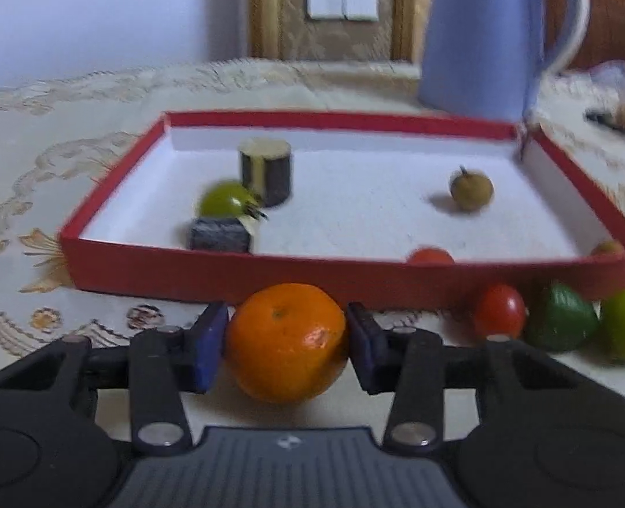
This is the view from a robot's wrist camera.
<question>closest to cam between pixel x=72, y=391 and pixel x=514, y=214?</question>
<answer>pixel x=72, y=391</answer>
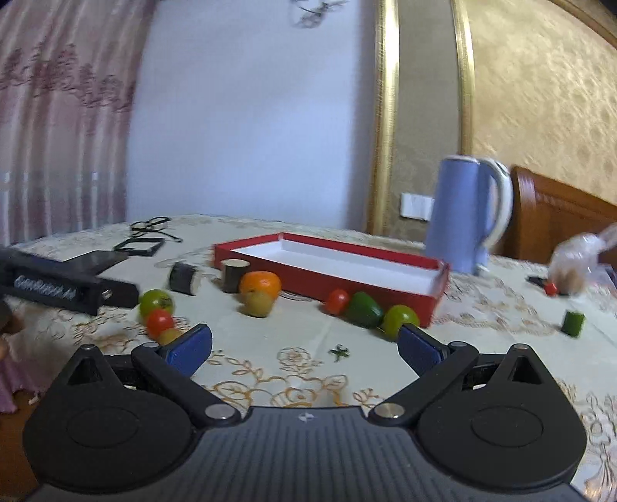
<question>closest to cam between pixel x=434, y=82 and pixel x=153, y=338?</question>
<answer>pixel x=153, y=338</answer>
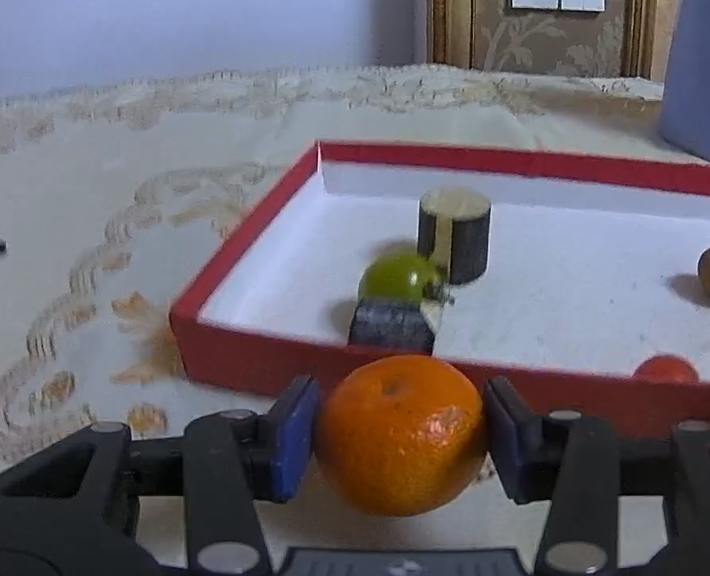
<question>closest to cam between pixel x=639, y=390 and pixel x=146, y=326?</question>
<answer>pixel x=639, y=390</answer>
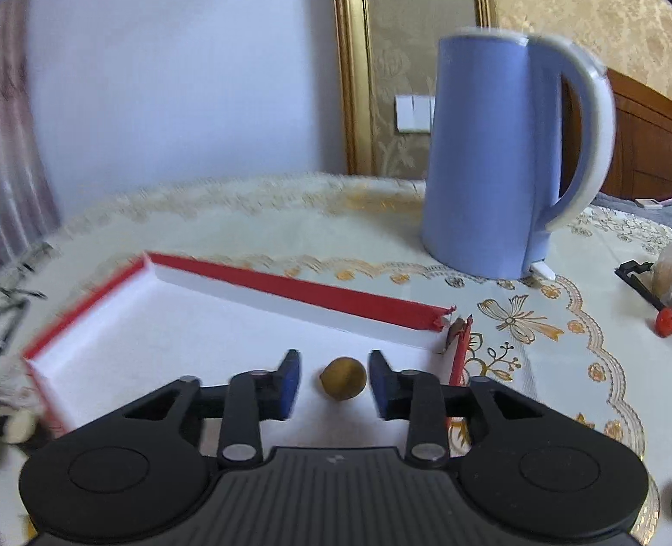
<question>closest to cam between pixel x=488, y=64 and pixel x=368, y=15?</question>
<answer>pixel x=488, y=64</answer>
